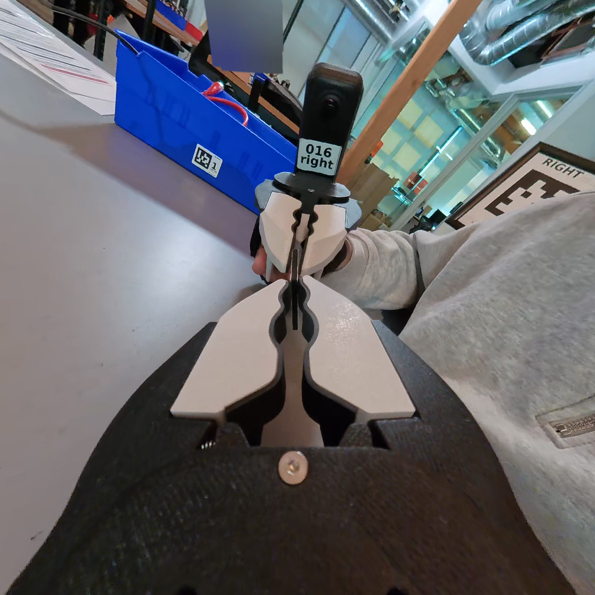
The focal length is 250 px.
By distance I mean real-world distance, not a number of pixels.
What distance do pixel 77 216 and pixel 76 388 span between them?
15.2 cm

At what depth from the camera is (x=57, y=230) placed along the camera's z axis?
0.19 meters

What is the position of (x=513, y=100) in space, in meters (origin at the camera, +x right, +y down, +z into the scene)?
(2.578, -2.359, 2.985)

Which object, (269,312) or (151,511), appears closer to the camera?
(151,511)

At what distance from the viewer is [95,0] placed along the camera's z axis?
204.4 cm

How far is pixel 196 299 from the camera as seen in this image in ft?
0.72

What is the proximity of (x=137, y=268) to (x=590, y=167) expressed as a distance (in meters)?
1.02

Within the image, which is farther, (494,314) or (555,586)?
(494,314)

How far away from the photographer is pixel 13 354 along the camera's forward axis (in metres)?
0.12

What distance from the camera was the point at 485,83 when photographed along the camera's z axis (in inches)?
129.57

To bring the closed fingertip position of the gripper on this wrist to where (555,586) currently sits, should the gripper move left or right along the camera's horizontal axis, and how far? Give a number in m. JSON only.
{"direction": "right", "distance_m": 0.042}

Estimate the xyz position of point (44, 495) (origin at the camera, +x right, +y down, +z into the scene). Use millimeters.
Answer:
(-103, 80, 101)

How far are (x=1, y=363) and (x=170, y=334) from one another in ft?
0.26

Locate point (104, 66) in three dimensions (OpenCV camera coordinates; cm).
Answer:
(-38.7, -46.3, 49.9)

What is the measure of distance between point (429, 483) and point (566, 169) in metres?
0.99

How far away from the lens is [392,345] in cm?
8.4

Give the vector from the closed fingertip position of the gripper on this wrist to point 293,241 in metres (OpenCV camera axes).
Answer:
(-0.001, -0.026, 0.011)

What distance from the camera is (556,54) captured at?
2.57 m

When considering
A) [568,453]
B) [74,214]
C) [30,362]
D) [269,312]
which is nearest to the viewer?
[269,312]

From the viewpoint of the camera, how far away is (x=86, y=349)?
0.477 feet

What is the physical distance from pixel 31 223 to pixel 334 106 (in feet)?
0.80

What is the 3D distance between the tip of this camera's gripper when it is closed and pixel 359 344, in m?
0.07

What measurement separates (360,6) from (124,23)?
4795 millimetres

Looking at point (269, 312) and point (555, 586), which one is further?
point (269, 312)

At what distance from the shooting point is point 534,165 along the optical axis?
2.306 feet

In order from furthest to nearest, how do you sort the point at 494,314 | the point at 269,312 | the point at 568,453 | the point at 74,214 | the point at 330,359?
the point at 494,314, the point at 74,214, the point at 568,453, the point at 269,312, the point at 330,359

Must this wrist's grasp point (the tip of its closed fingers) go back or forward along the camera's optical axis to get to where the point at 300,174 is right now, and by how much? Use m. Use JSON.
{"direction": "forward", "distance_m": 0.104}
